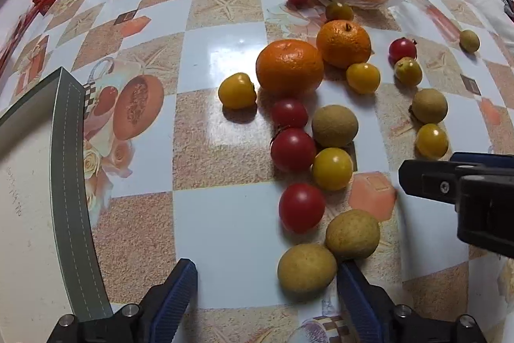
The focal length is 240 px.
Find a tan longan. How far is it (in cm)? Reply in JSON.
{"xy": [306, 267], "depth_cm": 9.9}
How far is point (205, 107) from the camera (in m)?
0.14
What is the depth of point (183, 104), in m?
0.14
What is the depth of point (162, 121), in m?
0.14
